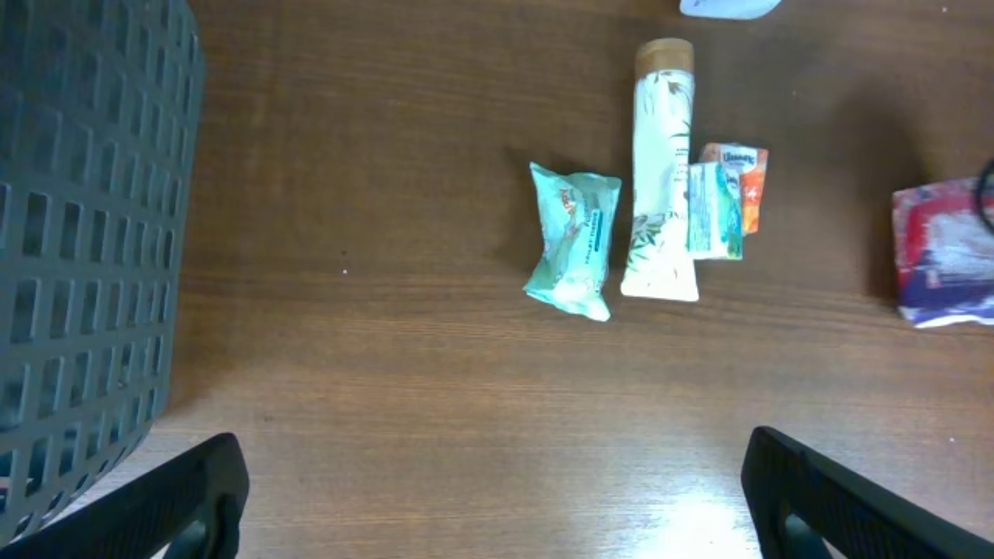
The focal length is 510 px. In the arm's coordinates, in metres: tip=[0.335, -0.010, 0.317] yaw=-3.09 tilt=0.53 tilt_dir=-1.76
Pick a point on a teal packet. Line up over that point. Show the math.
Teal packet: pixel (578, 196)
Where the gripper would land: (444, 343)
Offset right in the image ≈ 0.100 m
Offset up in the image ≈ 0.115 m
Image right, in the arm's axes = (cos(yaw), sin(yaw)) = (cos(-3.09), sin(-3.09)) = (-0.999, -0.052)
Image up, in the arm's axes = (-sin(yaw), cos(yaw)) = (0.052, -0.999)
Move = offset right × image right + offset up × image up = 0.100 × (-0.999, -0.052) + 0.115 × (0.052, -0.999) = (-0.094, -0.120) m
New position = tip + move = (0.335, -0.010) + (-0.094, -0.120) = (0.241, -0.130) m
Length of the move = √((-0.094)² + (-0.120)²) = 0.152 m
Lined up before the move (within 0.02 m)? 0.152 ≥ 0.02, so no
